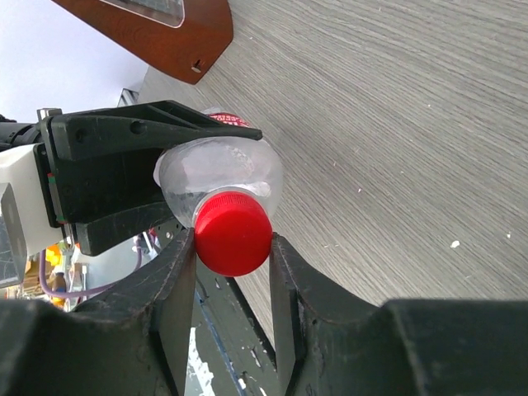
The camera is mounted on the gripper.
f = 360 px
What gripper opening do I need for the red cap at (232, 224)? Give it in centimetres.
approx. 2.9 centimetres
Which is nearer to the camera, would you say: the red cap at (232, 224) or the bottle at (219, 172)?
the red cap
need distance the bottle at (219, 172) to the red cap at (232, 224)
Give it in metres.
approx. 0.072 metres
